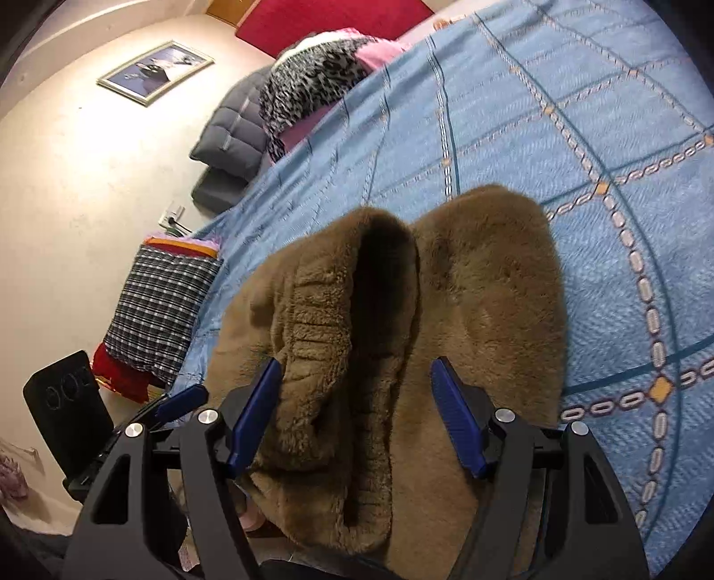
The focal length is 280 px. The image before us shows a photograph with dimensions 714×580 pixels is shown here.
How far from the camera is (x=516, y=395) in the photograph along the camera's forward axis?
92 millimetres

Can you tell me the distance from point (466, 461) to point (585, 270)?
0.396ft

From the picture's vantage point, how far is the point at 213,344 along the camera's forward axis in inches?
22.96

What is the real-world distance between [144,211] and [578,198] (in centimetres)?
161.1

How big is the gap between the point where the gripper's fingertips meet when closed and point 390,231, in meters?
0.075

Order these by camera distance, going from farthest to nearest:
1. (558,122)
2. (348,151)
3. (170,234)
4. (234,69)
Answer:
1. (234,69)
2. (170,234)
3. (348,151)
4. (558,122)

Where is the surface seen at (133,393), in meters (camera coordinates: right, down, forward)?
(-0.768, 0.354, 0.682)

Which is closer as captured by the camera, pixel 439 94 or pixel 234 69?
pixel 439 94

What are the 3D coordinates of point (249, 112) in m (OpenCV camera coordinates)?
(-0.718, -1.245, 1.508)

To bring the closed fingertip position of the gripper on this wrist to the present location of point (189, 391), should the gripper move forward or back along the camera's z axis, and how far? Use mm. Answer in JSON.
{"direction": "forward", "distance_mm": 54}

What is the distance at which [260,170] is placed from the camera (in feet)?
4.728

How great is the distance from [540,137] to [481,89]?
0.509 ft

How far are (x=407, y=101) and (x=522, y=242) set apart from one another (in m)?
0.435

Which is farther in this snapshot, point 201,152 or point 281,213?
point 201,152

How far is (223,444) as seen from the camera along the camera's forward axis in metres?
0.065

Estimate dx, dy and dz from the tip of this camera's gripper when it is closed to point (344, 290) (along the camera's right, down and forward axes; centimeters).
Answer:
(-0.5, -3.7, -0.2)

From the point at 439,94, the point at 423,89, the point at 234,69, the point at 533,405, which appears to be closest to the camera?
the point at 533,405

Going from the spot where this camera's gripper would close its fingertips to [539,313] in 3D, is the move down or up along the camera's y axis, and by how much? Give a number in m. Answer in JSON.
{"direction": "up", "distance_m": 0.027}

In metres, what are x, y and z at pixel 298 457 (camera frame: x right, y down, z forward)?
(-0.024, 0.072, 0.103)

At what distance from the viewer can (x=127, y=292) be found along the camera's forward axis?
27.57 inches

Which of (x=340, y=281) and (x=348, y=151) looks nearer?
(x=340, y=281)

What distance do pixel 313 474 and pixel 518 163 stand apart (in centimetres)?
26.3

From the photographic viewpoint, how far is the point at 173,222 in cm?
120.0

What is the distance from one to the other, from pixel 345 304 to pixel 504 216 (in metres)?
0.089

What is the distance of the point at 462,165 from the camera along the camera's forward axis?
238 millimetres

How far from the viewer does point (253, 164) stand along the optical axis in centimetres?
141.4

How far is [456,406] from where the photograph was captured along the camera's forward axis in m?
0.082
